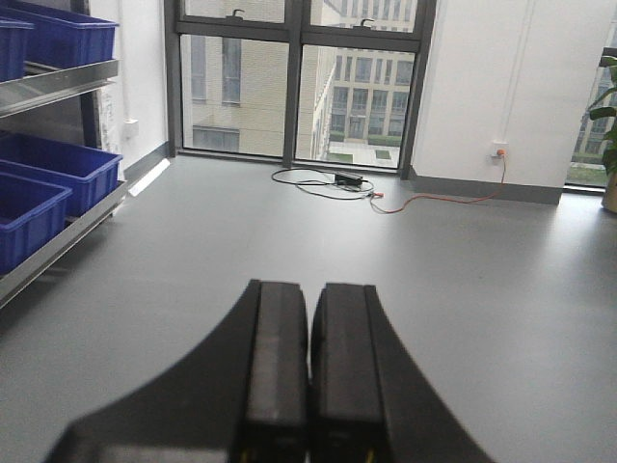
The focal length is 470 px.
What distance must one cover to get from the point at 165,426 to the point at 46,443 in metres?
1.320

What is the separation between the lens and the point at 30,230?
1.416 metres

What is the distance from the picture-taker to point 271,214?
2.512 metres

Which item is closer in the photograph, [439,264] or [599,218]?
[439,264]

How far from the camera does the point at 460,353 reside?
5.082 ft

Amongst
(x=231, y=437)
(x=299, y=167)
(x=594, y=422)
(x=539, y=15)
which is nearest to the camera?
(x=231, y=437)

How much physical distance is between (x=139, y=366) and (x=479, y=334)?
111.2 cm

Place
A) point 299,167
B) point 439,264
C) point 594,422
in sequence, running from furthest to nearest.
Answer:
point 299,167, point 439,264, point 594,422

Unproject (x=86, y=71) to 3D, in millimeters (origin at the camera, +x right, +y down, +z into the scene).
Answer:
(-767, -500, 1717)

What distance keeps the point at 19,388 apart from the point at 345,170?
2395mm

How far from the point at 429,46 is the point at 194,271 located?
2.010 metres

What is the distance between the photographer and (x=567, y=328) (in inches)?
68.03

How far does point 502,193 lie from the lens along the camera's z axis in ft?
9.823

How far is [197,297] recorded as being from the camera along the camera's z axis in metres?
1.733

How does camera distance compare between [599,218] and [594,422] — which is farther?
[599,218]

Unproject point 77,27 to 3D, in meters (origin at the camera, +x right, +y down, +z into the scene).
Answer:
(-0.740, -0.611, 1.594)

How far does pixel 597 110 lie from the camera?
290.5 cm

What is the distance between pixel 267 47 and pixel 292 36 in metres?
0.203

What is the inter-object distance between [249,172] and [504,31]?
67.60 inches

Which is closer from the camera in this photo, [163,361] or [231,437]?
[231,437]

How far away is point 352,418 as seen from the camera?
3.17 inches

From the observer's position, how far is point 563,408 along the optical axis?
1352 millimetres

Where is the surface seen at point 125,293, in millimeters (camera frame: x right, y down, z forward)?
(-629, 295, 1727)
